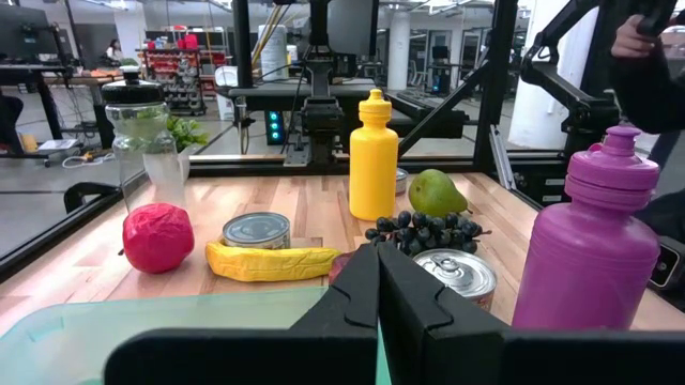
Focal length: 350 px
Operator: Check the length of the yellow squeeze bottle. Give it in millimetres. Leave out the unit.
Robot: 196
